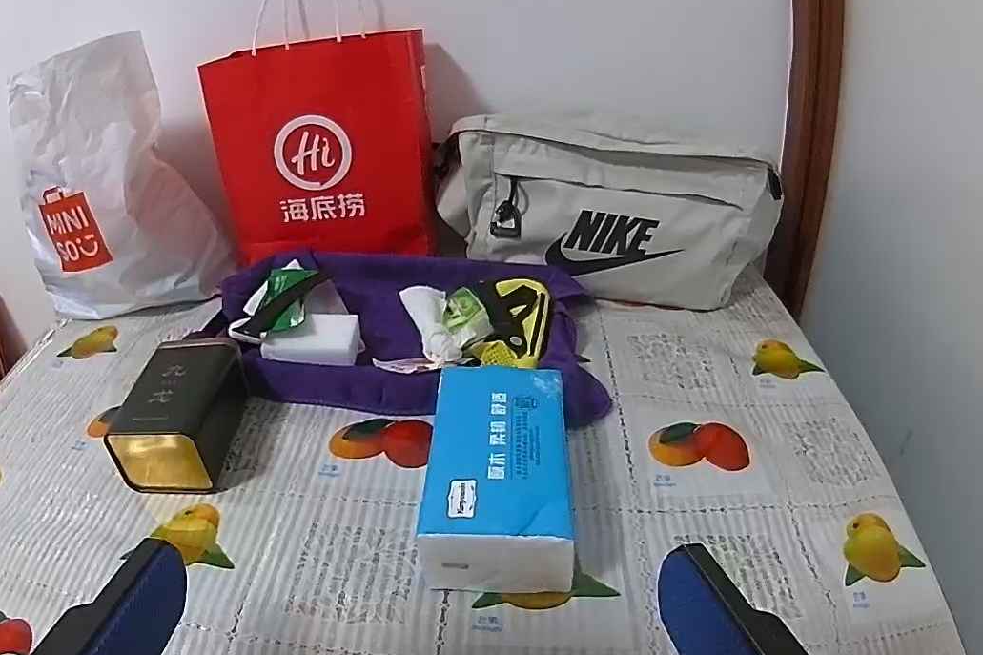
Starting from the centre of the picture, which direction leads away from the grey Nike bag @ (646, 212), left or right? Left.
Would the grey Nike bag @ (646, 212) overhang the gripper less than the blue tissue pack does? No.
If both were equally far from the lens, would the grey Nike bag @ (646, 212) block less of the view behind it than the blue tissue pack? No.
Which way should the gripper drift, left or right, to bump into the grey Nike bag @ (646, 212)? Right.
